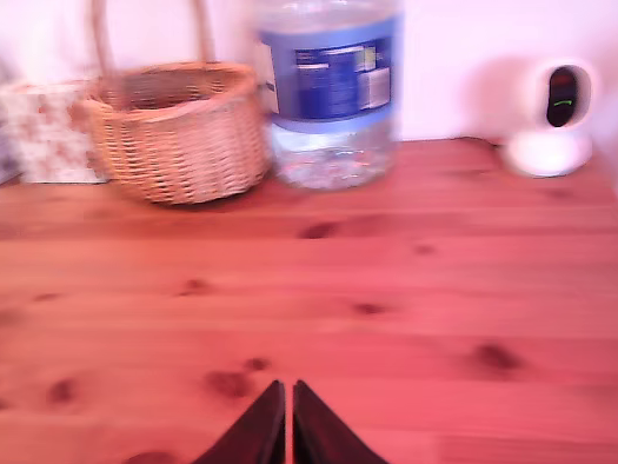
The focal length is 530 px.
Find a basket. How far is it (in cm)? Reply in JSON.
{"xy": [175, 128], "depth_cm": 56.3}
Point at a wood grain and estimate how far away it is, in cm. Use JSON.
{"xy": [458, 300], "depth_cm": 45.1}
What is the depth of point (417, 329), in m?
0.429
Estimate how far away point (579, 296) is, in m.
0.440
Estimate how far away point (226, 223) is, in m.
0.601
